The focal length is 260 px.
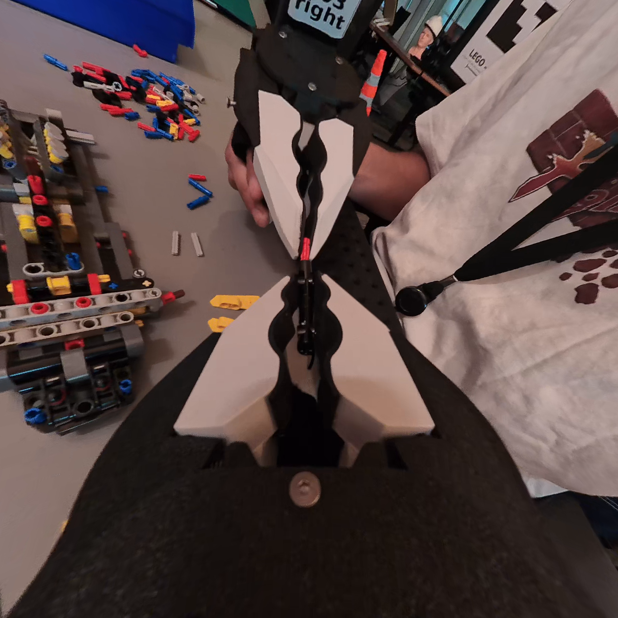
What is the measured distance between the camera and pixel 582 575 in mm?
242

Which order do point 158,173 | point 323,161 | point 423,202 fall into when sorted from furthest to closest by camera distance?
point 423,202 > point 158,173 > point 323,161

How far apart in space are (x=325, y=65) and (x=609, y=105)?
0.692 feet

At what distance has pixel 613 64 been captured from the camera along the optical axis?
192 millimetres

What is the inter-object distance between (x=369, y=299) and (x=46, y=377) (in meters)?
0.23

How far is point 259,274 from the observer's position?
9.24 inches

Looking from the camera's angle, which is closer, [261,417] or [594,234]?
[261,417]

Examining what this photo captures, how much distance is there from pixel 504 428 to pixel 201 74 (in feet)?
1.89

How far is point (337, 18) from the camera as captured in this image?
0.540ft

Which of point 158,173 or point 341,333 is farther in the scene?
point 158,173

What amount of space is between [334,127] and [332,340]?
0.15m

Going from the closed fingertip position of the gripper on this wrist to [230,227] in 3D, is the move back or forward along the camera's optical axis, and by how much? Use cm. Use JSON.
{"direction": "forward", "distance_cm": 9.6}

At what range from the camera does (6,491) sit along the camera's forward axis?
0.11m

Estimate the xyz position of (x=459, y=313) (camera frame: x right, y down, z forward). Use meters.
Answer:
(0.141, 0.004, 0.242)

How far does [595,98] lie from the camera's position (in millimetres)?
197

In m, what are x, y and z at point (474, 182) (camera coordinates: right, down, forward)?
(0.170, -0.130, 0.266)

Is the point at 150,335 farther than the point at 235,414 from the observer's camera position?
Yes

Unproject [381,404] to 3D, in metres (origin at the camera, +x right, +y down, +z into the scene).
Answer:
(0.020, 0.026, 0.070)

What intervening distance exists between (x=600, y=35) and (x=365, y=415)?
1.152 feet

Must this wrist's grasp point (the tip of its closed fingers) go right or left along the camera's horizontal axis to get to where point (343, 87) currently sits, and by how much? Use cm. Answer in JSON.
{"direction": "right", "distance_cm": 2.4}

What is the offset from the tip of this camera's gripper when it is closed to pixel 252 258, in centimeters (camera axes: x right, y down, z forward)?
(-5.2, -3.2, 8.8)

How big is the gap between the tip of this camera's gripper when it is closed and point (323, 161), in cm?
7.5

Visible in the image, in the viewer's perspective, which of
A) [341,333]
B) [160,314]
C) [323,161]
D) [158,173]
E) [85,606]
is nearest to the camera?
[85,606]

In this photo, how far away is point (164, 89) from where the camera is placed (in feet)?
1.03

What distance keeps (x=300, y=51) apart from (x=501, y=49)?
63.8cm

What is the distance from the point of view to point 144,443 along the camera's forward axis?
61mm

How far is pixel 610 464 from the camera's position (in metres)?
0.17
